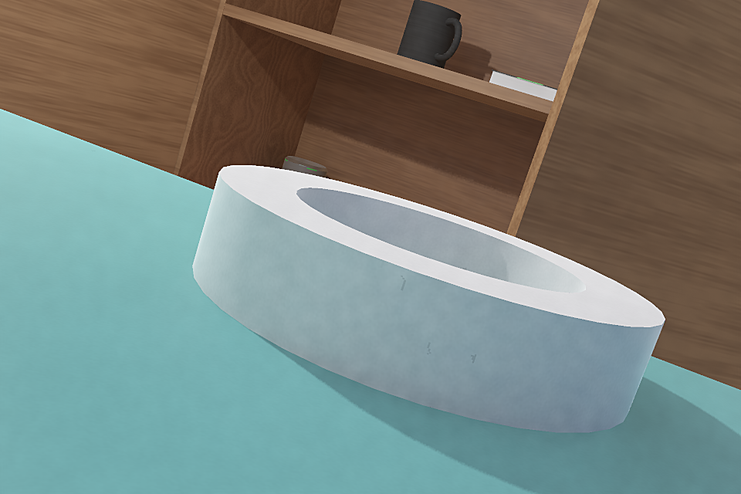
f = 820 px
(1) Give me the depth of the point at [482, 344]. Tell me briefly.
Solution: Around 153 mm.
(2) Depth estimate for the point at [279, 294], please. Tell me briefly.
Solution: Approximately 162 mm.
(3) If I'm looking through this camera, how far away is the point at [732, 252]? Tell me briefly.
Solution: Around 748 mm.
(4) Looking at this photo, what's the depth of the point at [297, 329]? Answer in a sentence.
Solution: The camera is 160 mm from the point at [297, 329].
